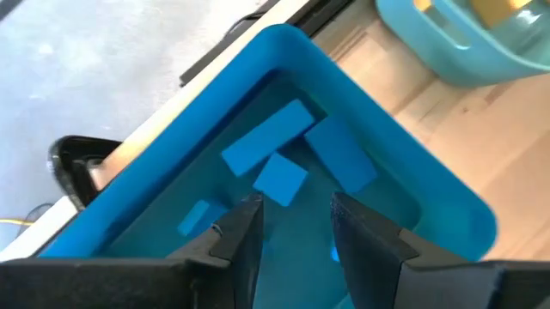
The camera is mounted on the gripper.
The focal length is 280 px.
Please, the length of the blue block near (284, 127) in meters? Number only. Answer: 0.074
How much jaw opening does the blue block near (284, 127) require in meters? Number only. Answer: 0.023
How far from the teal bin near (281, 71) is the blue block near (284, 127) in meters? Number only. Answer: 0.049
